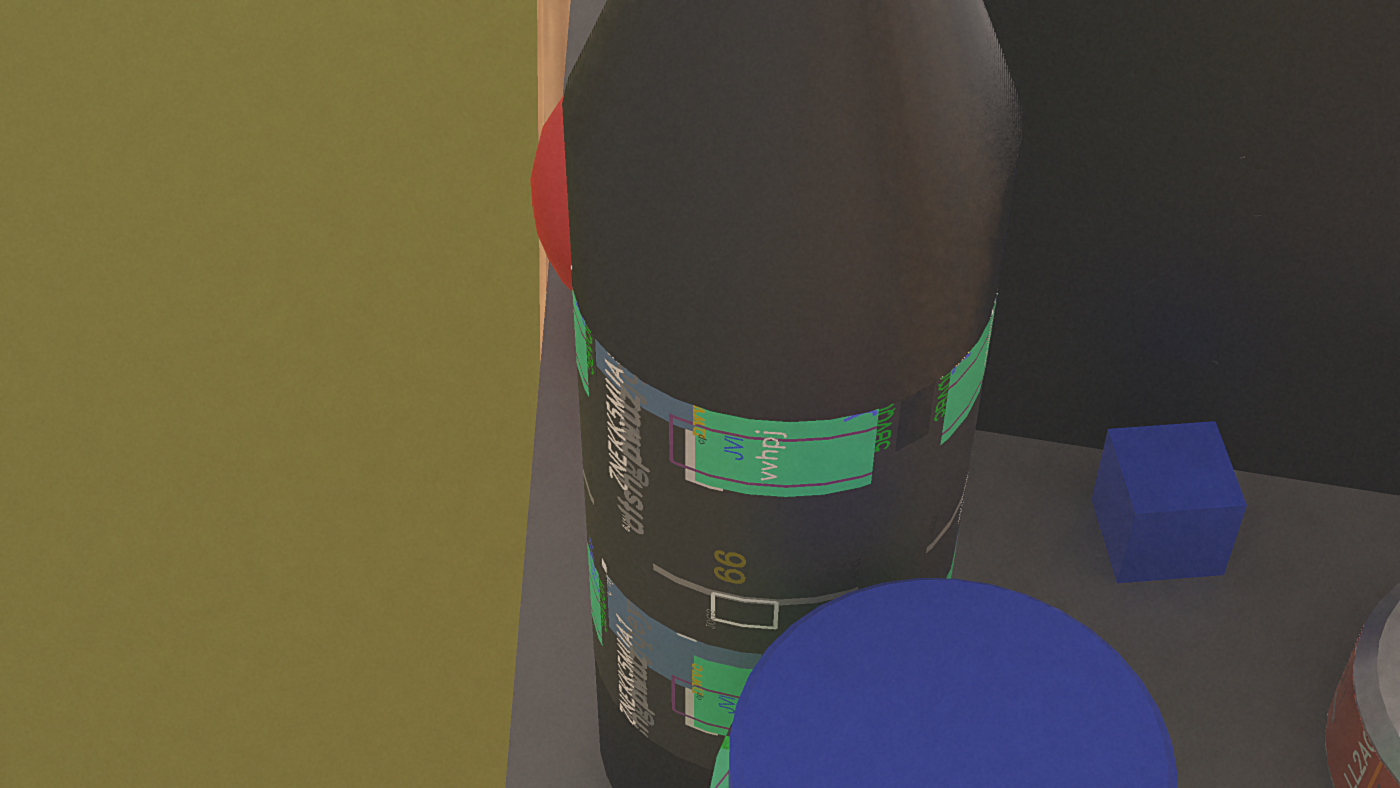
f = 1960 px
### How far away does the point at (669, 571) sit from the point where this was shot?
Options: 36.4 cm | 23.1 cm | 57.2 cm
36.4 cm

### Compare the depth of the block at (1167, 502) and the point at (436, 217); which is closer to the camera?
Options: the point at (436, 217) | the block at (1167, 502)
the block at (1167, 502)

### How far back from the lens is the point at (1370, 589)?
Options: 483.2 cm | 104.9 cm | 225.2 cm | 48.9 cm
48.9 cm

